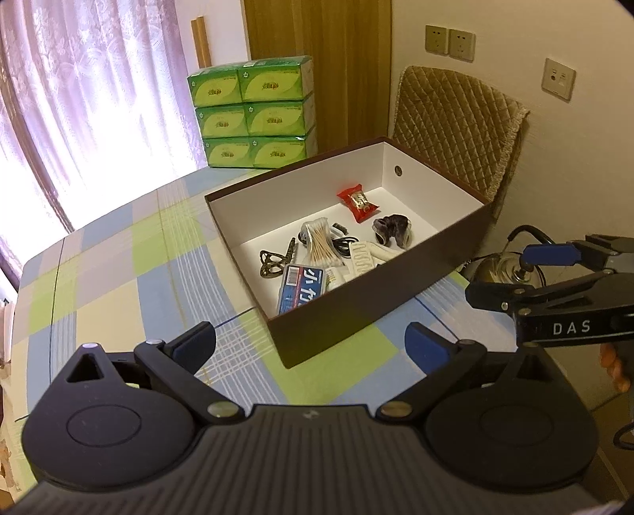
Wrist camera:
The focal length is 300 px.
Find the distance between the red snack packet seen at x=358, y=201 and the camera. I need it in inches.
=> about 20 in
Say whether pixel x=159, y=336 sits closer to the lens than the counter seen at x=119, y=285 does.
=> yes
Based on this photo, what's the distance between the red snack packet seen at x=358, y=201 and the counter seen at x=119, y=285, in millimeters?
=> about 457 mm
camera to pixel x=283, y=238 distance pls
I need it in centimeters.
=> about 50 cm
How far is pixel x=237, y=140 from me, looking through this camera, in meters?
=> about 0.63 m
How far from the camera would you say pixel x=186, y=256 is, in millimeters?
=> about 489 mm
